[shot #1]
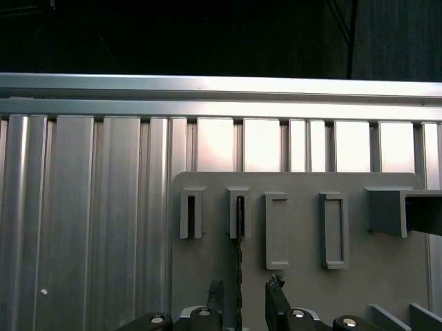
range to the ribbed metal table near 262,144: 0.23 m
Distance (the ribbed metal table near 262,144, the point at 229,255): 0.10 m
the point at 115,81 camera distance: 0.23 m
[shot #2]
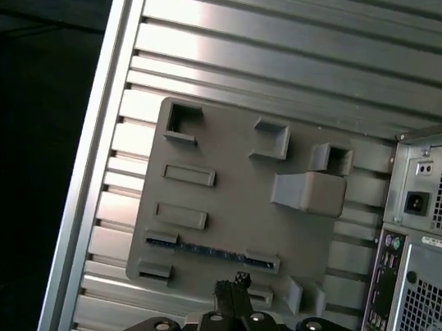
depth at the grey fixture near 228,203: 0.36 m
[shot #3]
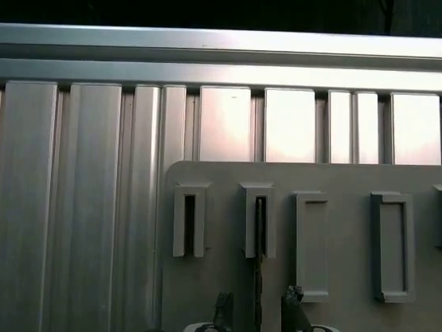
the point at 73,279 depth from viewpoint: 0.19 m
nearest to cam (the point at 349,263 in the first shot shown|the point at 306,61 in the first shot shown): the point at 349,263 in the first shot shown
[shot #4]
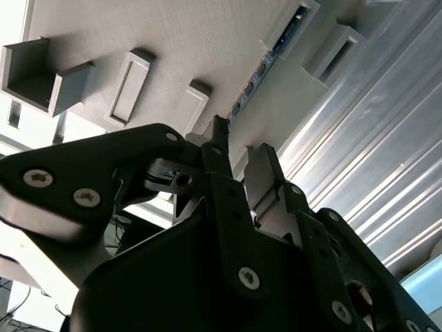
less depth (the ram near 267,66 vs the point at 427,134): the ram near 267,66
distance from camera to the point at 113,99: 0.21 m
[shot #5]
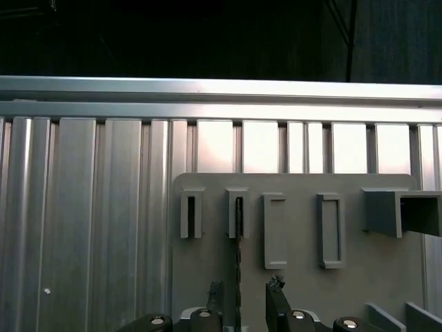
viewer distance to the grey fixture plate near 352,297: 0.23 m
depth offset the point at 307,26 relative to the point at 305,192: 0.84 m
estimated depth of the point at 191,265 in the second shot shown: 0.36 m
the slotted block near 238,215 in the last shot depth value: 0.21 m
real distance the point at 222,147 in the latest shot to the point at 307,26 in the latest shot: 1.05 m
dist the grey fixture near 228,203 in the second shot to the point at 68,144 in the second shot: 0.96 m
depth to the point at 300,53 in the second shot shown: 0.38 m
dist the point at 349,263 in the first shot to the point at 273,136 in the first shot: 0.12 m
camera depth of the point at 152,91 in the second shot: 0.37 m
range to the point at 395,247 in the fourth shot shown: 0.29 m
